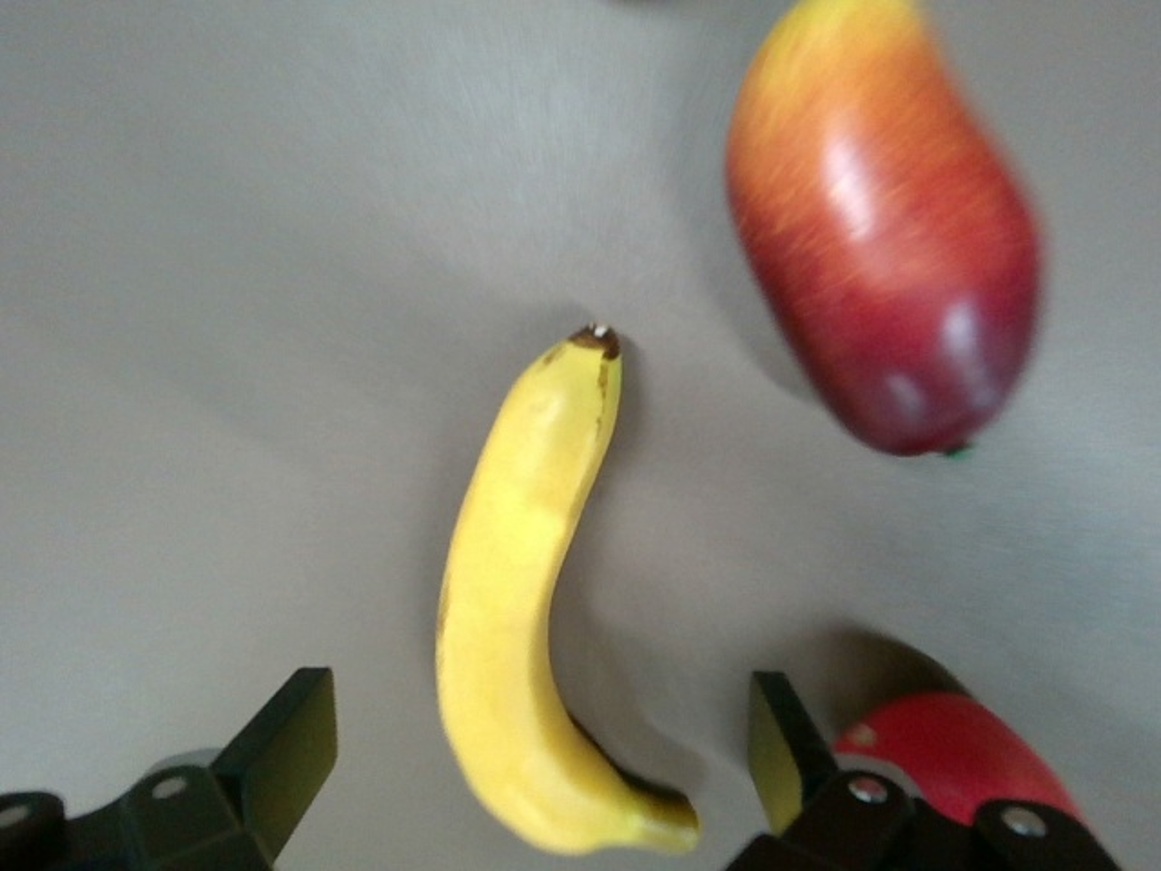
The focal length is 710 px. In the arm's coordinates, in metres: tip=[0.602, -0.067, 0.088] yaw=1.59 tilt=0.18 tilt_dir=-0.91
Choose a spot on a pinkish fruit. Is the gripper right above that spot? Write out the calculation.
Pinkish fruit: at (944, 753)
Spot straight below the gripper: (594, 565)
Error right in the picture ~ 0.106 m
Error up in the picture ~ -0.036 m
Picture right, in the arm's axes = (cos(yaw), sin(yaw)) = (cos(1.59), sin(1.59)) = (-0.019, 1.000)
Picture up, in the arm's axes = (-sin(yaw), cos(yaw)) = (-1.000, -0.019)
Move = error right * picture right + error up * picture up = 0.106 * (-0.019, 1.000) + (-0.036) * (-1.000, -0.019) = (0.034, 0.107) m
Goal = tip + move = (0.602, -0.067) + (0.034, 0.107) = (0.636, 0.040) m
Length of the move = sqrt(0.034**2 + 0.107**2) = 0.112 m
Lined up (within 0.02 m)? 0.112 >= 0.02, so no
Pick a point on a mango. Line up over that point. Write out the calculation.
Mango: at (884, 218)
Spot straight below the gripper: (594, 565)
Error right in the picture ~ 0.079 m
Error up in the picture ~ 0.112 m
Picture right, in the arm's axes = (cos(yaw), sin(yaw)) = (cos(1.59), sin(1.59)) = (-0.019, 1.000)
Picture up, in the arm's axes = (-sin(yaw), cos(yaw)) = (-1.000, -0.019)
Move = error right * picture right + error up * picture up = 0.079 * (-0.019, 1.000) + 0.112 * (-1.000, -0.019) = (-0.114, 0.077) m
Goal = tip + move = (0.602, -0.067) + (-0.114, 0.077) = (0.488, 0.010) m
Length of the move = sqrt((-0.114)**2 + 0.077**2) = 0.138 m
Lined up before moving (within 0.02 m)? 0.138 >= 0.02, so no
